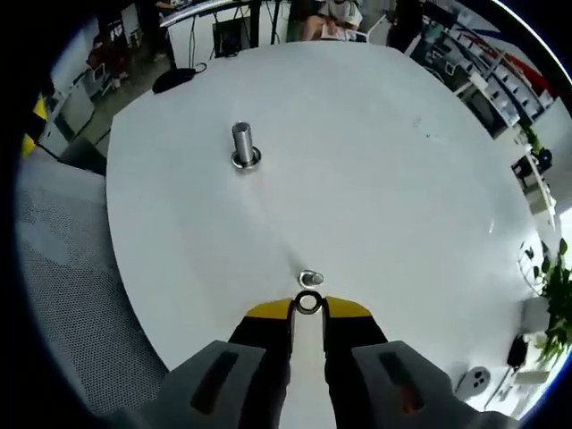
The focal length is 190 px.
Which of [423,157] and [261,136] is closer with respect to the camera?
[261,136]

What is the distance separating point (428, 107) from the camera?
1.230ft

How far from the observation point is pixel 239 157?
0.21 meters

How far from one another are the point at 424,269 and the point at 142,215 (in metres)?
0.40

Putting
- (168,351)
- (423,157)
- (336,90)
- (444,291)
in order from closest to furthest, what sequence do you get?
(168,351) → (444,291) → (423,157) → (336,90)

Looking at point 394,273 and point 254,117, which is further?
point 254,117

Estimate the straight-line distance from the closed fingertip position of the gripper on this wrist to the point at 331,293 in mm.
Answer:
76

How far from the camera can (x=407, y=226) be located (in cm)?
23.4

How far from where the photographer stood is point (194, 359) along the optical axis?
4.4 centimetres

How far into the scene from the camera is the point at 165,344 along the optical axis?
143 mm

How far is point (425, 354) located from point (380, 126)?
15.34 inches

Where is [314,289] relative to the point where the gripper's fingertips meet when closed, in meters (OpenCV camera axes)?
(0.005, 0.024, 0.065)

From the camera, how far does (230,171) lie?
227 mm

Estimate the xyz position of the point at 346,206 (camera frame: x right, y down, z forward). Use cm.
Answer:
(5.8, -1.0, 23.0)

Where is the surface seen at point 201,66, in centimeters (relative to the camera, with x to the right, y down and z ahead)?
(-25.1, -38.2, 32.2)

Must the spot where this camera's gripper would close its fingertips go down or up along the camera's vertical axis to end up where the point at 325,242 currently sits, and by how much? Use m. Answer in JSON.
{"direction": "up", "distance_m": 0.024}

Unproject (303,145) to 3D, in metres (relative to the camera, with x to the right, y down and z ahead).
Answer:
(0.006, -0.099, 0.255)

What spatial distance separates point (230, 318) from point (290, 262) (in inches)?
3.62

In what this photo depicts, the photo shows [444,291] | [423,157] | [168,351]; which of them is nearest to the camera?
[168,351]

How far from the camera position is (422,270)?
215 mm

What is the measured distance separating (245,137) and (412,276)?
0.27m

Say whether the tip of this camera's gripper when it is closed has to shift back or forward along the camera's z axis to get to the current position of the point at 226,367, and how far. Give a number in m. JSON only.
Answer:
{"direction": "back", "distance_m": 0.084}

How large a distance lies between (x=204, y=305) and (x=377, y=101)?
1.529 feet

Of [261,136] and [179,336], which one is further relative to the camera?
[261,136]

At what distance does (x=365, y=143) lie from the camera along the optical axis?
0.898ft

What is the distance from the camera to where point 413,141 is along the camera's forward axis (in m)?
0.30

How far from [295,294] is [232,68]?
0.47 metres
